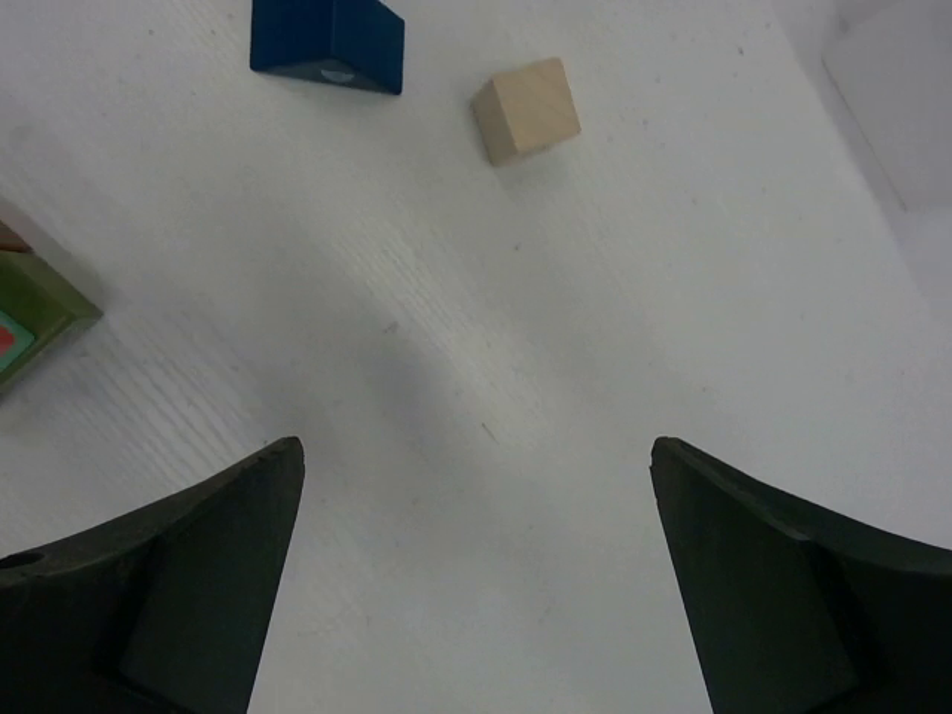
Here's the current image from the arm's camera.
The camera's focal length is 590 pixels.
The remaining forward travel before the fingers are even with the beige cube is 5.3 in.
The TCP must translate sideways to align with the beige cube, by 0.6 in to the right.
